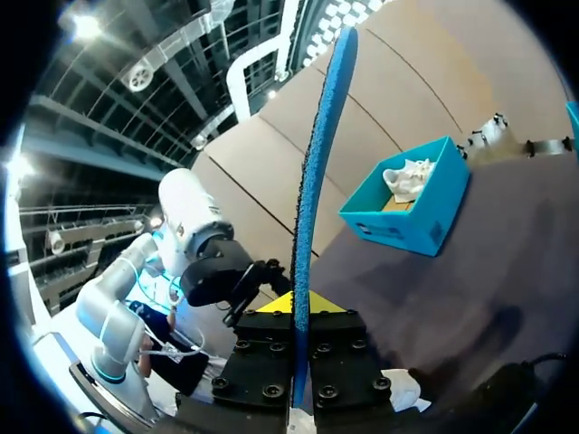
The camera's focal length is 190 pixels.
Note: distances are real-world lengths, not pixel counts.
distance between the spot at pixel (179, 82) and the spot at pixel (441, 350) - 555.8 centimeters
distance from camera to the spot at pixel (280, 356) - 6.2 centimeters
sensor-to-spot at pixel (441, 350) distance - 19.6 centimeters
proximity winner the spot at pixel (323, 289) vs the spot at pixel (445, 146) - the spot at pixel (445, 146)
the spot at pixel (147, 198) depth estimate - 497.4 centimeters
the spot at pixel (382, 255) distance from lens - 53.4 centimeters
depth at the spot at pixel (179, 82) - 294.7 centimeters
